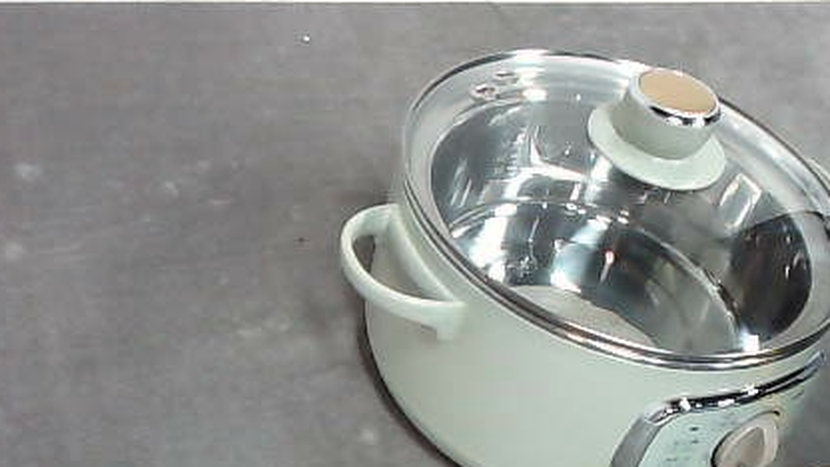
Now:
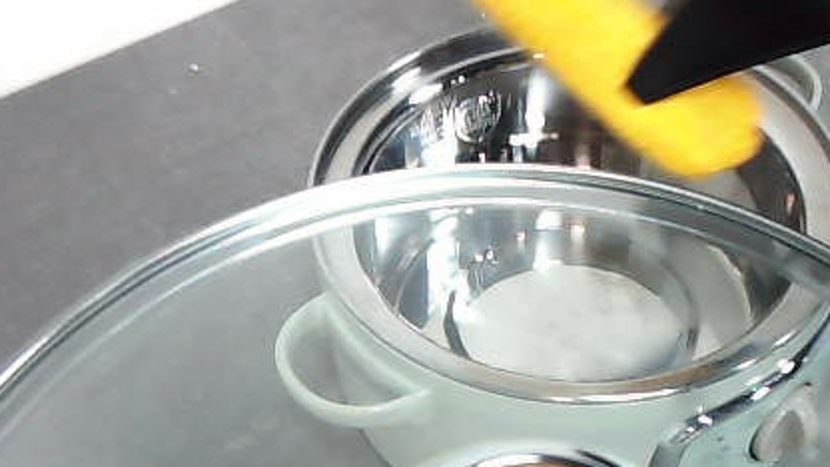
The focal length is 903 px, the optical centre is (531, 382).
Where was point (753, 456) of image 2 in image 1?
[713, 463]
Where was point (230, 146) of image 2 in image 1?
[317, 107]
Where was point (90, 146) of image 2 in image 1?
[194, 65]
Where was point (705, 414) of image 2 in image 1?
[687, 399]
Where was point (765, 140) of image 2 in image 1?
[788, 224]
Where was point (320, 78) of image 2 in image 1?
[411, 84]
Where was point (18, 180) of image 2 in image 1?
[121, 68]
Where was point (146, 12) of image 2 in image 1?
out of view
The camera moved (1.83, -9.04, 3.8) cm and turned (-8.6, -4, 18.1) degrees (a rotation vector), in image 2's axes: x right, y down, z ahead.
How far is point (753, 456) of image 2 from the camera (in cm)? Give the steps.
In image 1: (713, 463)
Lens distortion: small
With the camera's turn undone = (713, 463) rotated by (8.6, 4, -18.1) degrees = (774, 258)
Shift in y = 258 − 456 = -198 px
Pixels from centre = 258 − 382 = -124 px
Depth = (focal length × move down − pixels from centre × move ahead) ÷ shift = (903 × (-9.04) − (-124) × 3.8) ÷ (-198) = (-8163.12 − (-471.2)) ÷ (-198) = -7691.92 ÷ (-198) = 38.8 cm
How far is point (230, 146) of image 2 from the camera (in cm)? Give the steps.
In image 1: (317, 107)
Lens distortion: small
With the camera's turn undone = (317, 107) rotated by (8.6, 4, -18.1) degrees = (274, 35)
Shift in y = 35 − 146 = -111 px
Pixels from centre = 35 − 382 = -347 px
Depth = (focal length × move down − pixels from centre × move ahead) ÷ shift = (903 × (-9.04) − (-347) × 3.8) ÷ (-111) = (-8163.12 − (-1318.6)) ÷ (-111) = -6844.52 ÷ (-111) = 61.7 cm
